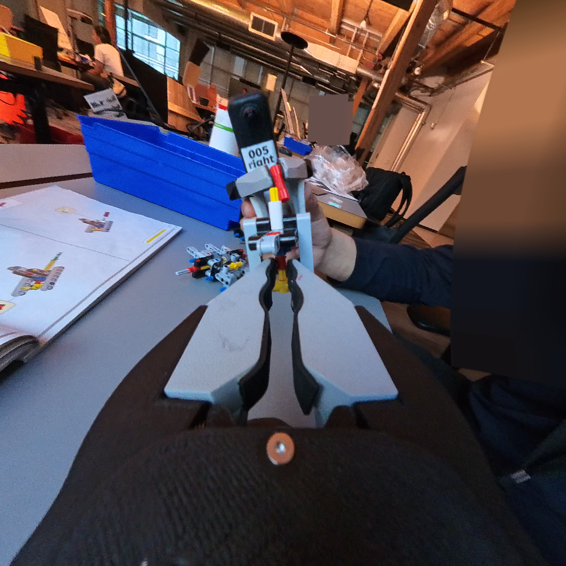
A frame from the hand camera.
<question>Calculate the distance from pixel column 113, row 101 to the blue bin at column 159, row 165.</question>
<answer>Best guess: 321.1 cm.</answer>
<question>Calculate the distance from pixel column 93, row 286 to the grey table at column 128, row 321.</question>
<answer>Best guess: 5.5 cm.</answer>
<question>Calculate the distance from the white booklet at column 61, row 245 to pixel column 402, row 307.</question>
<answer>Best guess: 214.8 cm.</answer>
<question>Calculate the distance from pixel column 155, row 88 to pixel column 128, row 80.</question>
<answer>Best guess: 337.5 cm.</answer>
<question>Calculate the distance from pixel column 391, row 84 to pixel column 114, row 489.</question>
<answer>Best guess: 413.0 cm.</answer>
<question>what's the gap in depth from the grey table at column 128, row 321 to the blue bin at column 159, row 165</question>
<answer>Something like 18.3 cm.</answer>
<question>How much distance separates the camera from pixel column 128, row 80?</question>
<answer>301.8 cm from the camera.</answer>
